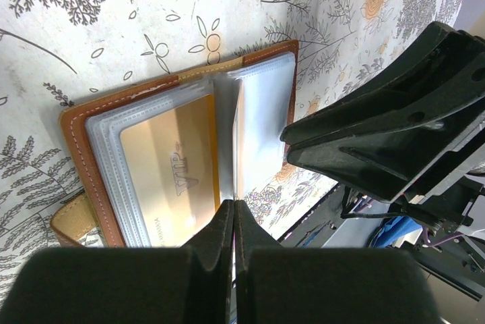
Q: Tell me how far the end effector's fingertips are from the holder located at (77,145). In m, please.
A: ~0.076 m
Q: Tell me whether the gold card located at (168,169) is left or right of the end effector.
A: left
Q: How far in front of the end effector tip, along its axis, is the gold card located at (168,169) (m)?
A: ~0.012 m
